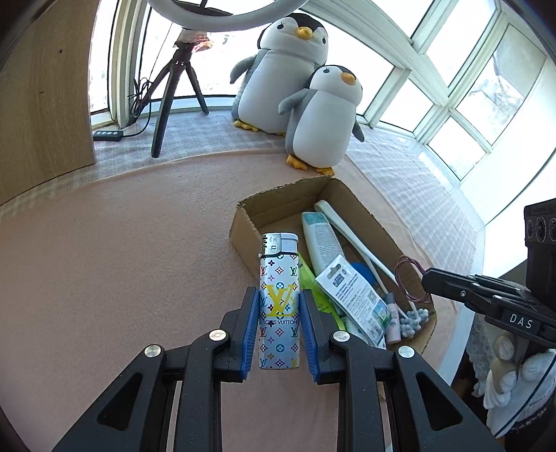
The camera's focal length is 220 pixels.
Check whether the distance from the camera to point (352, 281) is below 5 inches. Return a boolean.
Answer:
false
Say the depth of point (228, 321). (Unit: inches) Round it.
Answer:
Depth: 4 inches.
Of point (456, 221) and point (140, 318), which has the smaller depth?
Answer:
Pretty sure it's point (140, 318).
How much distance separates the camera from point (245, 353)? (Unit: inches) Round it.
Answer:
Roughly 3 inches.
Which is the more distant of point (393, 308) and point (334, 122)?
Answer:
That's point (334, 122).
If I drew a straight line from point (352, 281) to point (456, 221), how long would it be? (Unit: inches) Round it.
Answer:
roughly 29 inches
